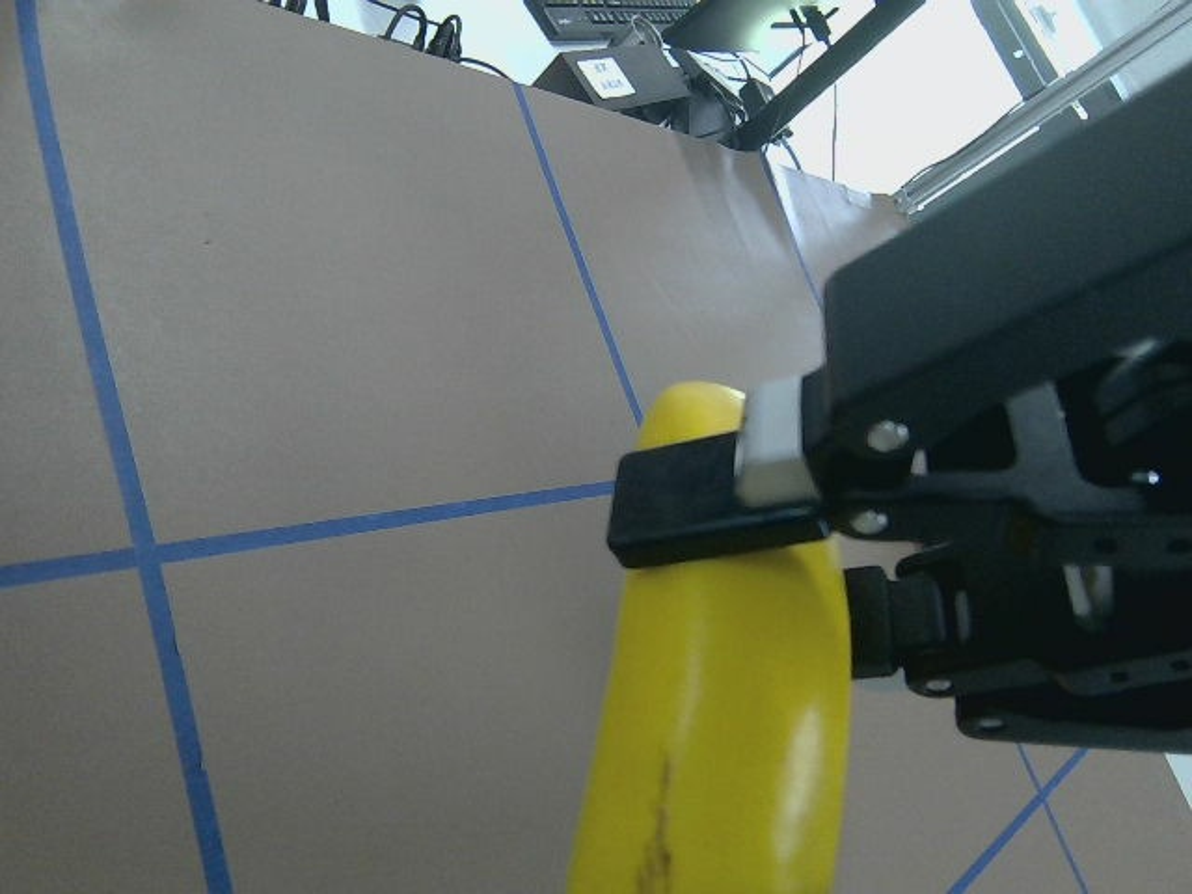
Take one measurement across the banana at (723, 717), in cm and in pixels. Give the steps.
Actual size ≈ 4.6 cm
Edges: (602, 717), (848, 717)
Apparent size = 848 − 602 = 246 px
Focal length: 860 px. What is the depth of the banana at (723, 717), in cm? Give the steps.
Distance = focal length × actual size ÷ apparent size = 860 × 4.6 ÷ 246 = 16.1 cm
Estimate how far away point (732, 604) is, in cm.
16.4
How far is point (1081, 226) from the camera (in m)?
0.114
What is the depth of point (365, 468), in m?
0.522
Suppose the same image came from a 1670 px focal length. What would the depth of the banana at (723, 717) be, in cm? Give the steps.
Distance = focal length × actual size ÷ apparent size = 1670 × 4.6 ÷ 246 = 31.2 cm
